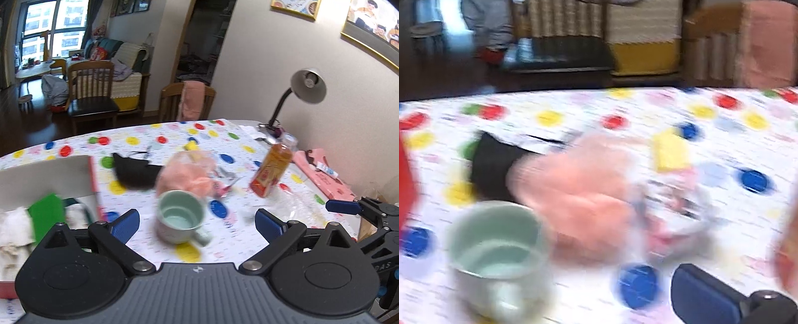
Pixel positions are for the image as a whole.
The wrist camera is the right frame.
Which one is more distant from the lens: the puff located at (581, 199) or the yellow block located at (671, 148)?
the yellow block
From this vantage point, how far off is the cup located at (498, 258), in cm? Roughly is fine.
39cm
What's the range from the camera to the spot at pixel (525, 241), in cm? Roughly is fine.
38cm
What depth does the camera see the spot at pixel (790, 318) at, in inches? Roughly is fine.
4in
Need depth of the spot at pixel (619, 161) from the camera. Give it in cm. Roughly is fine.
39cm
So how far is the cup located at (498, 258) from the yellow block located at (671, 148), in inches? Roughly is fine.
10in
